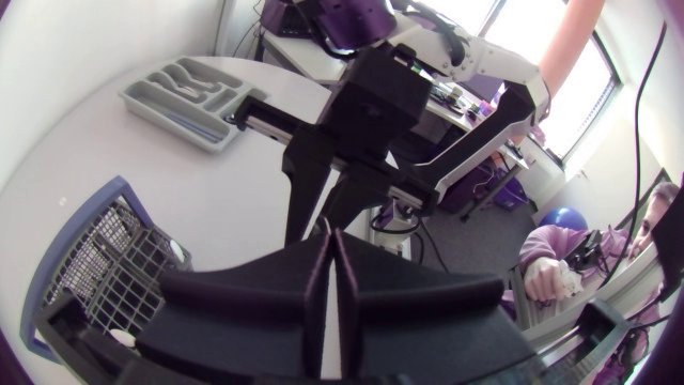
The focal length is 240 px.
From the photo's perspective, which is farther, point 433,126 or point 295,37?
point 433,126

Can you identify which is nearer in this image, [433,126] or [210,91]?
[210,91]

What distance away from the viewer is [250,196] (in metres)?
0.451

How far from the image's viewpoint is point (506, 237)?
1943mm

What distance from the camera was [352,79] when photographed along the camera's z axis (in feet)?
0.372

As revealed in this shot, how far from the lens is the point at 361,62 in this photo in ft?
0.372

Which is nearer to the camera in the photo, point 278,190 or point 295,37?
point 278,190

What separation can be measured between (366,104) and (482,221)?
7.754ft

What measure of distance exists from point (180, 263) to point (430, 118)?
2.448 m

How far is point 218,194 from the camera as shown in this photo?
42.6 centimetres

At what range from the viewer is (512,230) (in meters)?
2.087

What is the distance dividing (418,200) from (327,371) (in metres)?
0.307

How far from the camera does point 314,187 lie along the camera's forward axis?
14.7cm

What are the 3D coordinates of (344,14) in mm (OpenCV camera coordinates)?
(8, -104, 134)

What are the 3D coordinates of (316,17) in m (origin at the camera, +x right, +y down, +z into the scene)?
(-0.010, -0.102, 0.134)

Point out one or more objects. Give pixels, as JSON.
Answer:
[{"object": "grey drawer tray", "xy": [187, 97]}]

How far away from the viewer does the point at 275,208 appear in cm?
45.5

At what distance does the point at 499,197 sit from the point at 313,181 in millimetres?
2740
